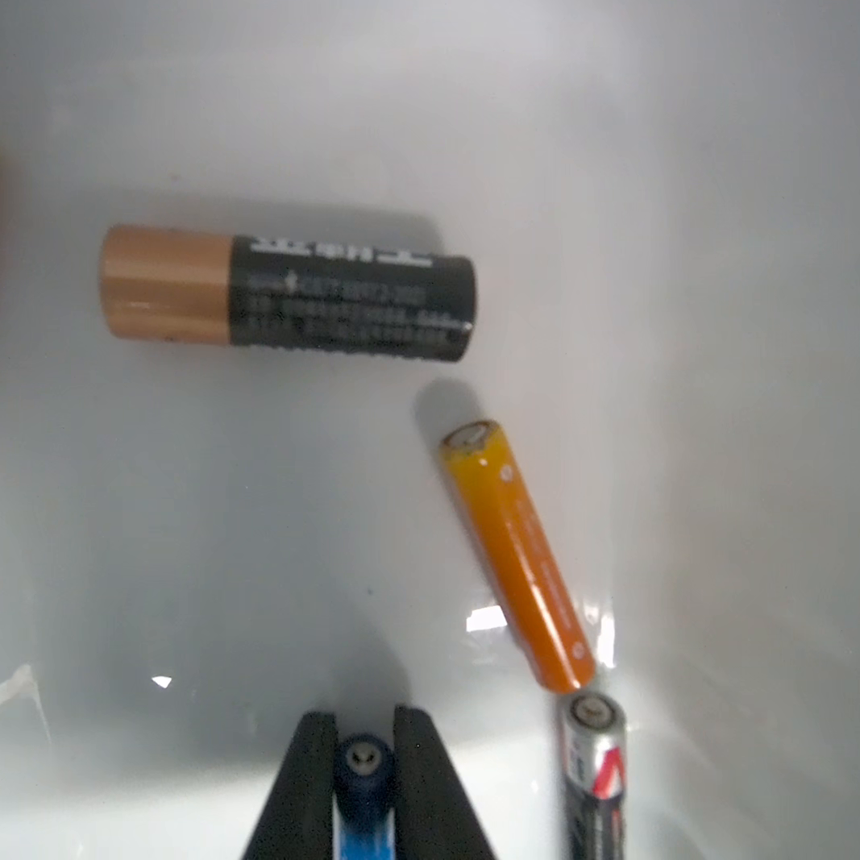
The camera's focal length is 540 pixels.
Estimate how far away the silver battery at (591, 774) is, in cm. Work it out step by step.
True span ≈ 1.0 cm
Opposite edges: (564, 774), (625, 774)
Span in pixels = 625 − 564 = 61 px
Distance from the camera = focal length × true span ÷ span in pixels = 540 × 1.0 ÷ 61 = 8.9 cm
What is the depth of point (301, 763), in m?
0.078
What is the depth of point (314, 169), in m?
0.075
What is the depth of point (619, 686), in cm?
9.7
